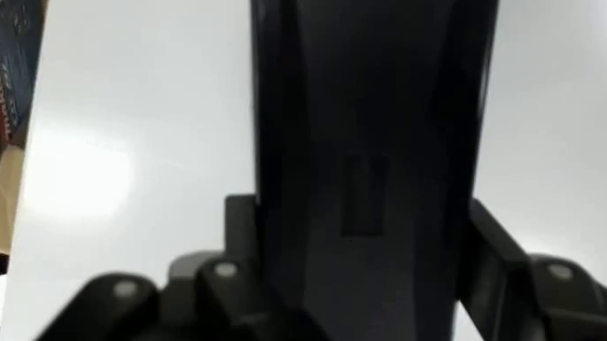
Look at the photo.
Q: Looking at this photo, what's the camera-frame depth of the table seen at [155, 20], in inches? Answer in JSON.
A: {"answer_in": 9.5}
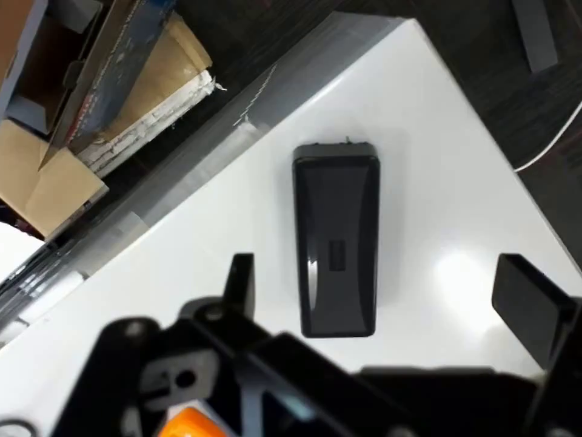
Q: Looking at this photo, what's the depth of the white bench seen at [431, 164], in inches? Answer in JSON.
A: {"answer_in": 10.6}
